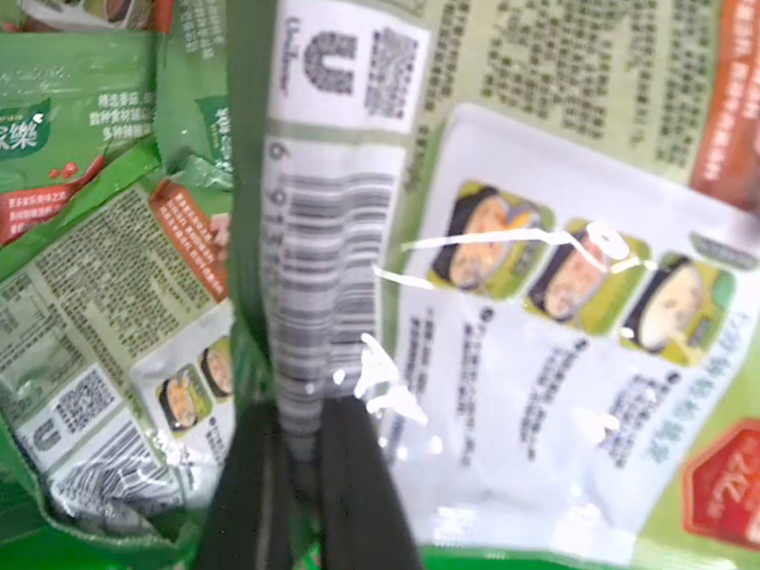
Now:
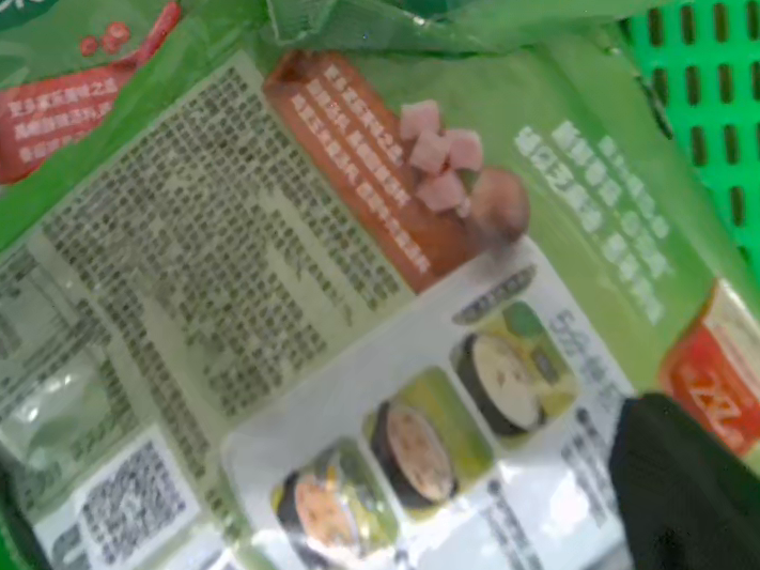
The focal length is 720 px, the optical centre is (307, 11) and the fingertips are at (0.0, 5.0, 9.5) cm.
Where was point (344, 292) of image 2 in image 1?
[185, 301]
